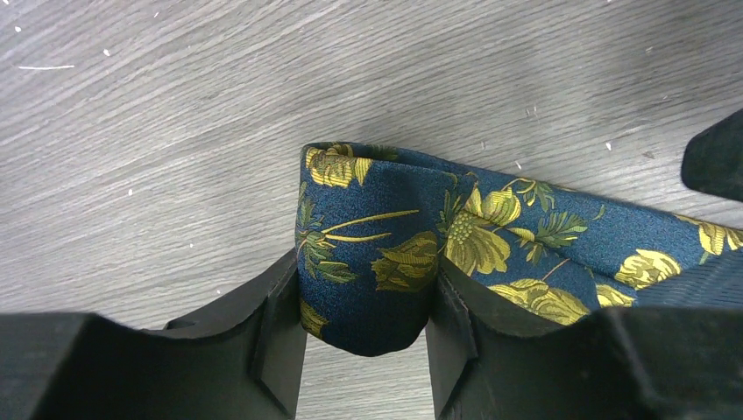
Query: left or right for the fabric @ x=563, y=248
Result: right
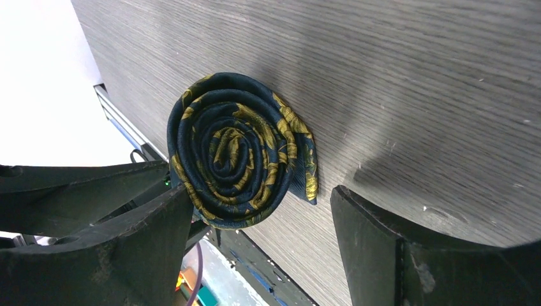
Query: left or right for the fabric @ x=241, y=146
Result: left
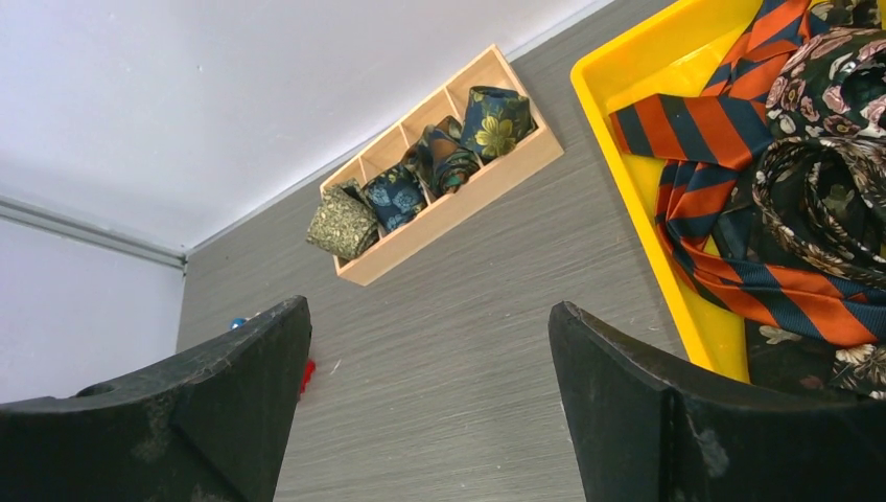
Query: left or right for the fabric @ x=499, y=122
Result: right
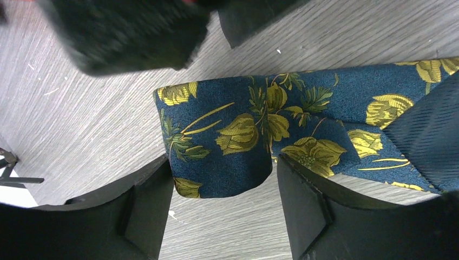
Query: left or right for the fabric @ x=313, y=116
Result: right
